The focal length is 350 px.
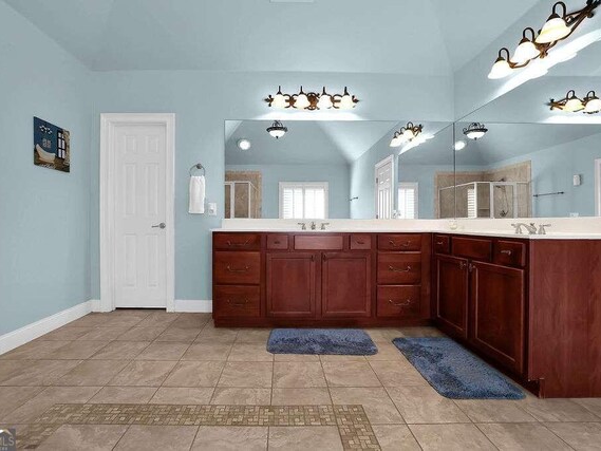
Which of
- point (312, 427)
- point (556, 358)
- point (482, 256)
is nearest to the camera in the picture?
point (312, 427)

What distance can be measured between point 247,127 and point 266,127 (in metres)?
0.19

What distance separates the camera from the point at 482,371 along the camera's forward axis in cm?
223

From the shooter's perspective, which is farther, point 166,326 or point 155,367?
point 166,326

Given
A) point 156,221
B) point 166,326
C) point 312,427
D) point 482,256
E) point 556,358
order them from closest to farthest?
point 312,427, point 556,358, point 482,256, point 166,326, point 156,221

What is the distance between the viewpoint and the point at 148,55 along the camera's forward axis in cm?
337

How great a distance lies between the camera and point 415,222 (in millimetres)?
3611

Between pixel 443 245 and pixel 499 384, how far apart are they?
1135 millimetres

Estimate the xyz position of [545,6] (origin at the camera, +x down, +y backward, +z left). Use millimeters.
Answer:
(-1549, -2568, -1731)

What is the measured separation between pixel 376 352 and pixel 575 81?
2.21 metres

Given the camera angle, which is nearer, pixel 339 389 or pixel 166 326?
pixel 339 389

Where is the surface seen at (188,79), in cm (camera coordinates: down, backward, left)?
(-148, -353, 114)

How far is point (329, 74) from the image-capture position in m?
3.59

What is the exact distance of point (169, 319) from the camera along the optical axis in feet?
10.7

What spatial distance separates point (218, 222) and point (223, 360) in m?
1.58

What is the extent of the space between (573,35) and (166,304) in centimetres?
394

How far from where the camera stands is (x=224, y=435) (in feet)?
4.99

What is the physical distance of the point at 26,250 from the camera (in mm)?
2611

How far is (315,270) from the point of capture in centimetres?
300

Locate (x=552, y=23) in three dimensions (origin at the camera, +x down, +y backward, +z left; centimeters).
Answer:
(-126, -226, -157)

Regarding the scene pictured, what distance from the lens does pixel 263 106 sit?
140 inches

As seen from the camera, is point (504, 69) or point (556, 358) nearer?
point (556, 358)

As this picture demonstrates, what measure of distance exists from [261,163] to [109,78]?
177cm
